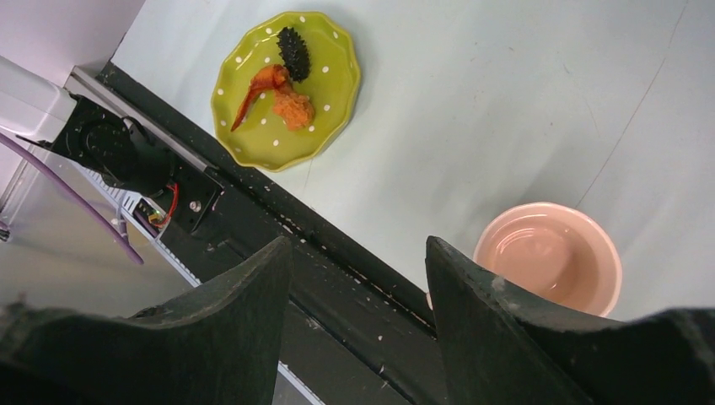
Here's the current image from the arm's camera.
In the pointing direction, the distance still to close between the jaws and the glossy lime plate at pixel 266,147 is 24.0 cm.
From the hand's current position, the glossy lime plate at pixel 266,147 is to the left.
